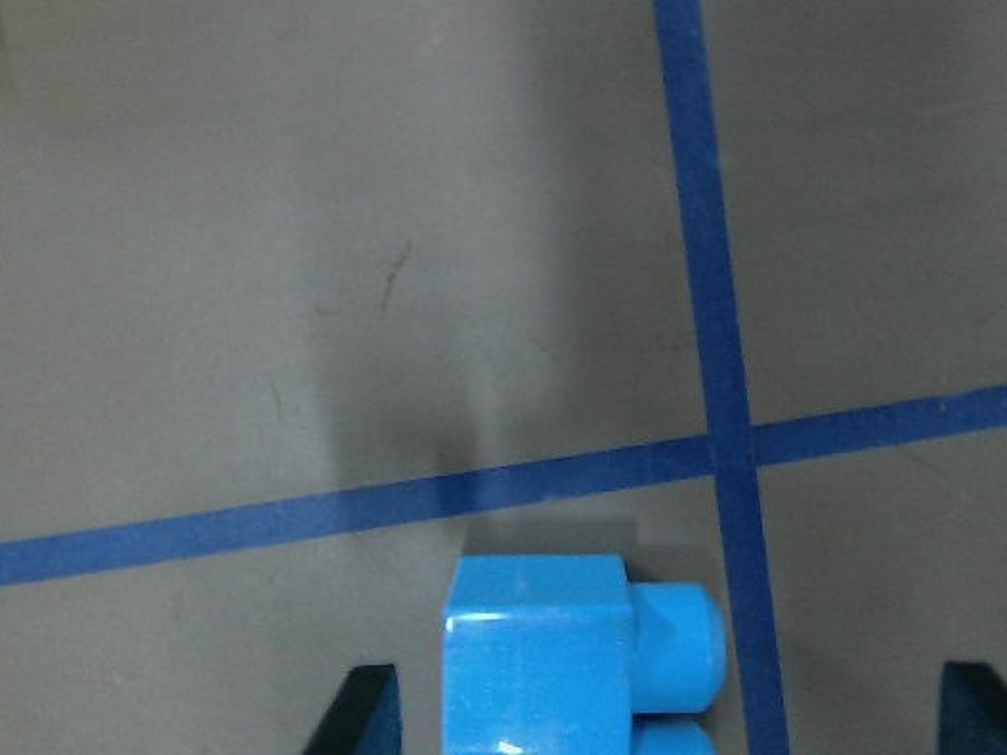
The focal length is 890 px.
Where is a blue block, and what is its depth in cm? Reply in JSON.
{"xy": [560, 648], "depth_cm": 17.4}
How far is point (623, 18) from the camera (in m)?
0.192
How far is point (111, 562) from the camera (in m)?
0.202
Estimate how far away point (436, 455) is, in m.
0.204
